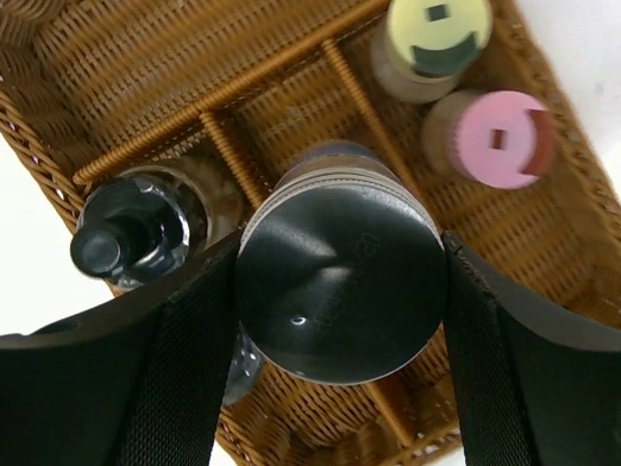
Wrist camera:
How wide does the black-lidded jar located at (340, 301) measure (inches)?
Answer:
~2.4 inches
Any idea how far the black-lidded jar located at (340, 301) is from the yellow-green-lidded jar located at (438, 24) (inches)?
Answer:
~5.7 inches
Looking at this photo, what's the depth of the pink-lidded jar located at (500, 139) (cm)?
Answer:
~22.1 centimeters
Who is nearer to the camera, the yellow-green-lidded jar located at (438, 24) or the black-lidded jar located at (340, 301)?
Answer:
the black-lidded jar
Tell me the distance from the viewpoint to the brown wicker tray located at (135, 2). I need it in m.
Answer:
~0.309 meters
